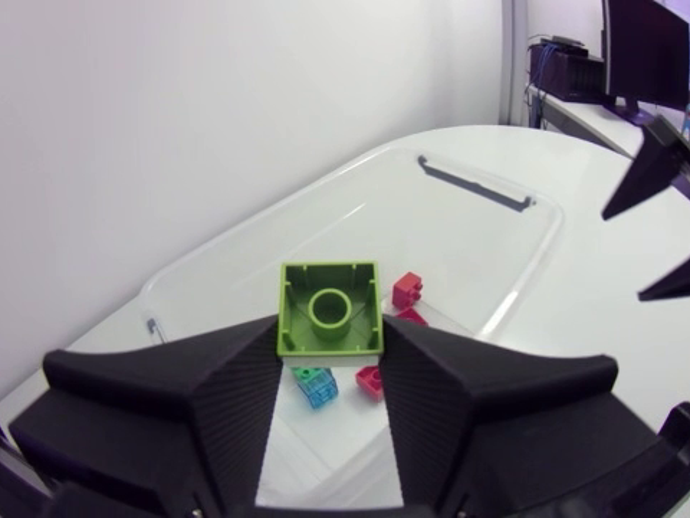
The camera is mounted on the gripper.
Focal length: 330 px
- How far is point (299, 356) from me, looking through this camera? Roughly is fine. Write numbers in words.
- nine centimetres
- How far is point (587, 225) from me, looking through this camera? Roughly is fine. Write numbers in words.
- forty-five centimetres
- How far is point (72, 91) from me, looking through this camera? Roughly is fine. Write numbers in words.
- twenty-six centimetres
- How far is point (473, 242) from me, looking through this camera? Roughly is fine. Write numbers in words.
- thirty-one centimetres
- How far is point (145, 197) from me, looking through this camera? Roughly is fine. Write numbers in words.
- forty-one centimetres
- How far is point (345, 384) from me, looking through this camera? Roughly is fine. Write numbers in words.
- thirty-two centimetres
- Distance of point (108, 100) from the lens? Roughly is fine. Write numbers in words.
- thirty centimetres
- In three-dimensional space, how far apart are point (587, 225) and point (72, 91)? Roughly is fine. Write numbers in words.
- eighty centimetres
